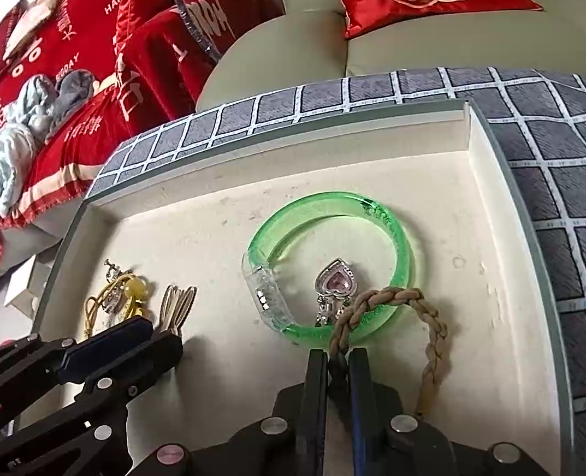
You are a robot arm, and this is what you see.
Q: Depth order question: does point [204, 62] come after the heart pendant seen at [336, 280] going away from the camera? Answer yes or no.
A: Yes
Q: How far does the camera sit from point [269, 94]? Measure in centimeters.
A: 28.3 centimeters
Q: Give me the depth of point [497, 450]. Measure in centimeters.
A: 5.7 centimeters
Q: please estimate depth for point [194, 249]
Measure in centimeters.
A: 19.9 centimeters
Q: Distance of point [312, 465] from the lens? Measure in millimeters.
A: 64 millimeters
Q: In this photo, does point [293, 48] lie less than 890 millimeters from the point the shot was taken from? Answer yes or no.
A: Yes
